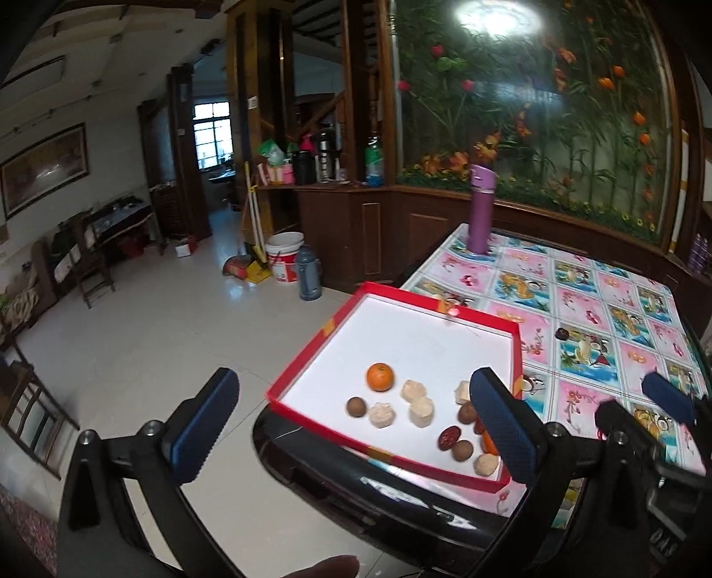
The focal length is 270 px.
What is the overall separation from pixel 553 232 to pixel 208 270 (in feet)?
8.977

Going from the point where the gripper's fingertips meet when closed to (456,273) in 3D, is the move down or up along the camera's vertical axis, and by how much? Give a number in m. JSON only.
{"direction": "up", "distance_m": 0.078}

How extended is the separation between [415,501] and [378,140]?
165.4 centimetres

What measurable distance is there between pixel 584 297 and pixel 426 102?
4.394ft

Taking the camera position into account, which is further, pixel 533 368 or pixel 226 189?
pixel 226 189

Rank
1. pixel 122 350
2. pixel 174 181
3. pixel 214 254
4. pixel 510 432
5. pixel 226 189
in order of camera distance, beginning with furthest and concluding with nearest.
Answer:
pixel 226 189 → pixel 174 181 → pixel 214 254 → pixel 122 350 → pixel 510 432

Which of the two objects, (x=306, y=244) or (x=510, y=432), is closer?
(x=510, y=432)

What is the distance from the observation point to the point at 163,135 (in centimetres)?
288.3

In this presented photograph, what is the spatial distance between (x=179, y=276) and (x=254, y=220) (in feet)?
3.431

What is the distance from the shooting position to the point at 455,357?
0.345m

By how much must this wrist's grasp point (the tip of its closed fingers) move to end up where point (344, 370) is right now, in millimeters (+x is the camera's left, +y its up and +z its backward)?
(11, -61, -199)

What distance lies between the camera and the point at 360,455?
235 millimetres

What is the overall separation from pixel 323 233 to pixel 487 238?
1289 millimetres

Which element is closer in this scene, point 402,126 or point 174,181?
point 402,126

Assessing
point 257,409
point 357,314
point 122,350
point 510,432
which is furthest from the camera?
point 122,350

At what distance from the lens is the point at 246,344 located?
1.475 meters

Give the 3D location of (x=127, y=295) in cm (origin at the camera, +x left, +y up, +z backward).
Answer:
(224.4, -2.6, -203.4)

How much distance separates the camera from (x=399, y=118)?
4.422 ft

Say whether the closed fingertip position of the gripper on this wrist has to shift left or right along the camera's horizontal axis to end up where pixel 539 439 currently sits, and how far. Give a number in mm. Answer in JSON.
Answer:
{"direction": "right", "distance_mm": 56}

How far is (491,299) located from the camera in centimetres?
46.8

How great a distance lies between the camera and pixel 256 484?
794 mm

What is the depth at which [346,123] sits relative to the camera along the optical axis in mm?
1459

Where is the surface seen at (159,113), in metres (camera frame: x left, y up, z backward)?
(2.950, 2.749, -2.700)

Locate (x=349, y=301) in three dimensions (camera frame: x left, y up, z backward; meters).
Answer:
(0.004, -0.013, -0.411)

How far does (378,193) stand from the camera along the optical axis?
5.065 ft

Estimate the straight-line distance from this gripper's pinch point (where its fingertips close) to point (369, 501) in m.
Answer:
0.170

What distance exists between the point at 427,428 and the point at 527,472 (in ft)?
0.724
